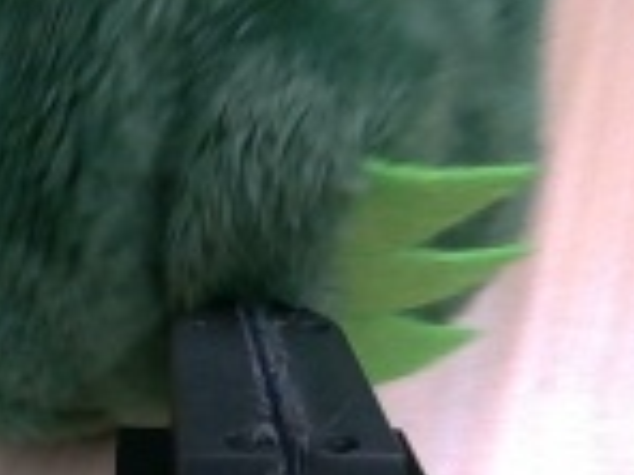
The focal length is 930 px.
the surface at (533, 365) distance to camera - 16 cm
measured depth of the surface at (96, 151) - 11 cm
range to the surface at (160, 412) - 10 cm
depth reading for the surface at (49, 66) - 11 cm
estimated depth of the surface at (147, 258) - 9 cm
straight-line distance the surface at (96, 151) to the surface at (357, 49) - 3 cm
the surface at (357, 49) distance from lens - 11 cm
